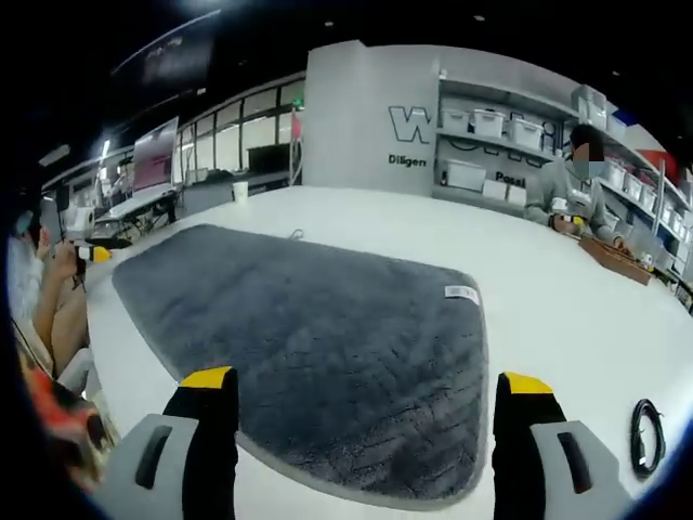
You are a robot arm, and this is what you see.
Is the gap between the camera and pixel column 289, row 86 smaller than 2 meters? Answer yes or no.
no
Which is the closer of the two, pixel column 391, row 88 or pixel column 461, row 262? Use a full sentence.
Weighing pixel column 391, row 88 against pixel column 461, row 262 for camera distance, the nearer is pixel column 461, row 262.
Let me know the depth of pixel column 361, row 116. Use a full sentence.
Seen from the camera, pixel column 361, row 116 lies at a depth of 2.35 meters.
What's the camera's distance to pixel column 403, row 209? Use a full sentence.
Pixel column 403, row 209 appears at a camera distance of 0.77 meters.
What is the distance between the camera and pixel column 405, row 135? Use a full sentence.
The distance between the lens and pixel column 405, row 135 is 2.32 meters.
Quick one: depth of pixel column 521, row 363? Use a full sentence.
The camera is separated from pixel column 521, row 363 by 0.19 meters.
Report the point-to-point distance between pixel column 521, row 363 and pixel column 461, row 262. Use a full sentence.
Measured point to point, pixel column 521, row 363 and pixel column 461, row 262 are 0.25 meters apart.
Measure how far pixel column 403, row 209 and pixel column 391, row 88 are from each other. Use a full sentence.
A string stretched from pixel column 403, row 209 to pixel column 391, row 88 would measure 2.37 meters.
